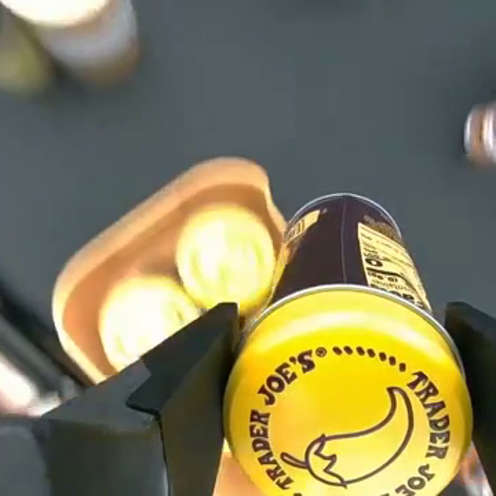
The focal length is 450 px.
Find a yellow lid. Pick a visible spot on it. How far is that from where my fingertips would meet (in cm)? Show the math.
Where the fingertips would meet: pixel (339, 330), depth ≈ 11.0 cm
Yellow lid: pixel (347, 408), depth ≈ 8.1 cm
Ahead = object depth - fingertip depth = 8.1 - 11.0 = -2.9 cm
Right of the fingertips ≈ -0.1 cm
Down from the fingertips ≈ 0.9 cm
Total distance = √(ahead² + right² + down²) = √((-2.9)² + (-0.1)² + 0.9²) = 3.0 cm
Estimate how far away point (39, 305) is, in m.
0.30
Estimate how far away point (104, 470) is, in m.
0.05
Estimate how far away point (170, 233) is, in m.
0.23
